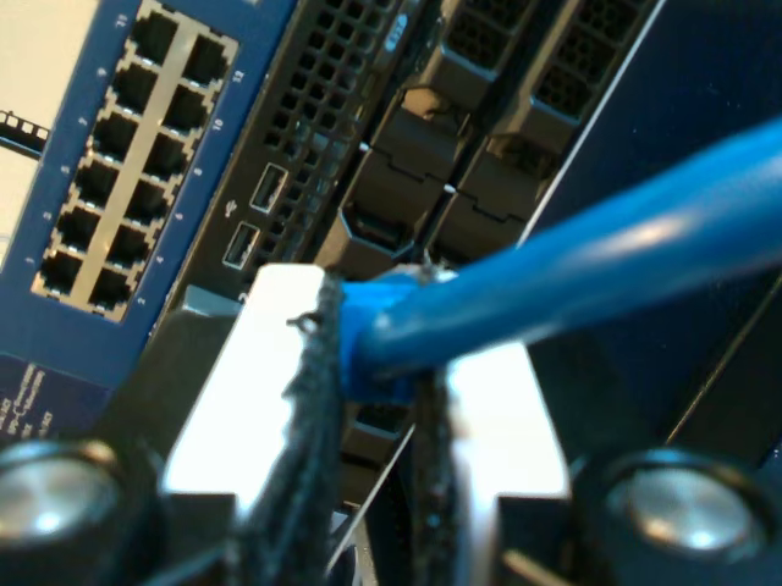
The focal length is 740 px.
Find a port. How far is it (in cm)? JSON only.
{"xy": [246, 235], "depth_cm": 22.2}
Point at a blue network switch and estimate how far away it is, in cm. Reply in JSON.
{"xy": [88, 274], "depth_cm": 22.4}
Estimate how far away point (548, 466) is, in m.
0.069
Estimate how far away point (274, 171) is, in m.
0.216
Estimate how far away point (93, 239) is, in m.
0.220
